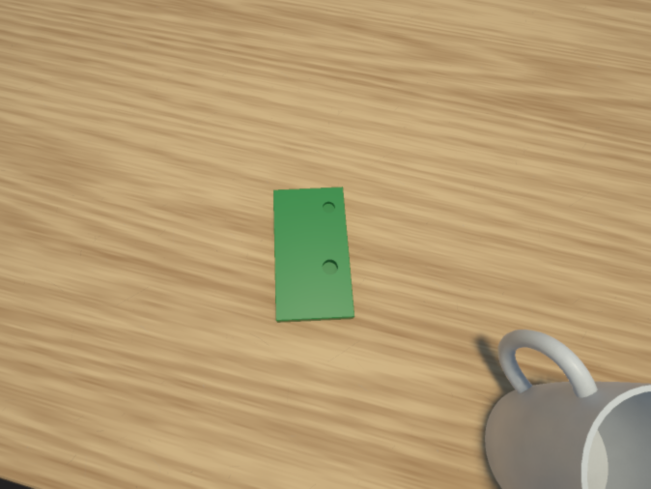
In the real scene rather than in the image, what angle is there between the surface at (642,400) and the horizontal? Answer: 88 degrees.
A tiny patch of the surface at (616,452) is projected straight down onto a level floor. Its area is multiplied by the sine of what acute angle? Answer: 8 degrees.
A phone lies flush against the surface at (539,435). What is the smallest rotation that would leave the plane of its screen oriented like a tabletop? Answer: 89 degrees.
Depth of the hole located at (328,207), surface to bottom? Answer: 4 mm.
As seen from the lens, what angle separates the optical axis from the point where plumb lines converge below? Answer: 17 degrees.
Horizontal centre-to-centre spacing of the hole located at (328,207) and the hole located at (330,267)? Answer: 48 mm.
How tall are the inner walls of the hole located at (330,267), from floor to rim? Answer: 9 mm.
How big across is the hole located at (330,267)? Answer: 12 mm.
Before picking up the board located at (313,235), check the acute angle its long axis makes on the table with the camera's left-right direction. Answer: 86 degrees.
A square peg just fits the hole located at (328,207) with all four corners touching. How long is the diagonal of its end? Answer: 10 mm.
